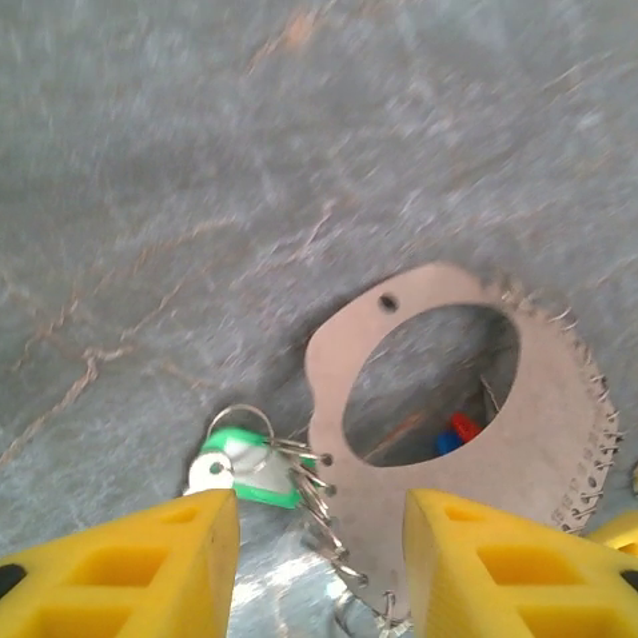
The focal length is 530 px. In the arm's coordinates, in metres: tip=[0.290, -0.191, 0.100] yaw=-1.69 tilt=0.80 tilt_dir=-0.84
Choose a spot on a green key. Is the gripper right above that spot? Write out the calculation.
Green key: at (243, 458)
Spot straight below the gripper: (164, 454)
Offset right in the image ≈ 0.027 m
Offset up in the image ≈ -0.003 m
Image right, in the arm's axes = (cos(yaw), sin(yaw)) = (cos(-1.69), sin(-1.69)) = (-0.119, -0.993)
Image up, in the arm's axes = (-sin(yaw), cos(yaw)) = (0.993, -0.119)
Move = offset right × image right + offset up × image up = 0.027 × (-0.119, -0.993) + (-0.003) × (0.993, -0.119) = (-0.006, -0.026) m
New position = tip + move = (0.290, -0.191) + (-0.006, -0.026) = (0.284, -0.217) m
Length of the move = √((-0.006)² + (-0.026)²) = 0.027 m
Lined up (within 0.02 m)? 0.027 ≥ 0.02, so no
